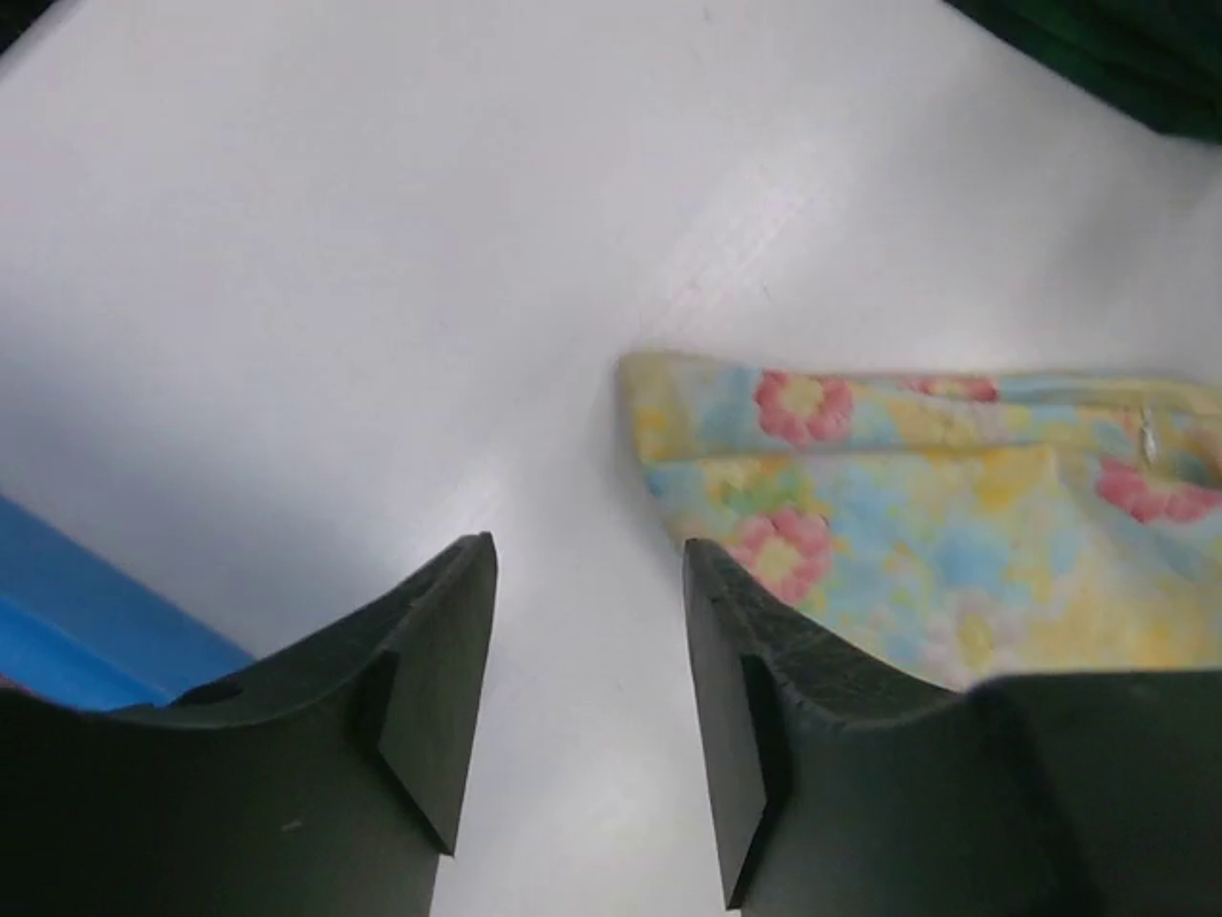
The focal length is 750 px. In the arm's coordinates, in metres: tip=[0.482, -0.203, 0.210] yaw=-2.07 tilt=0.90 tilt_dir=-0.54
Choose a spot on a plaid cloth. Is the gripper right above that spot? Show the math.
Plaid cloth: pixel (1148, 56)
Where the gripper would land: (582, 509)
Error right in the image ≈ 0.246 m
Error up in the image ≈ 0.196 m
Image right, in the arm's axes = (cos(yaw), sin(yaw)) = (cos(-2.07), sin(-2.07)) = (-0.479, -0.878)
Image up, in the arm's axes = (-sin(yaw), cos(yaw)) = (0.878, -0.479)
Move = error right × image right + error up × image up = 0.246 × (-0.479, -0.878) + 0.196 × (0.878, -0.479) = (0.054, -0.310) m
Goal = tip + move = (0.482, -0.203) + (0.054, -0.310) = (0.536, -0.513) m
Length of the move = √(0.054² + (-0.310)²) = 0.315 m
Lined up (within 0.02 m)? 0.315 ≥ 0.02, so no
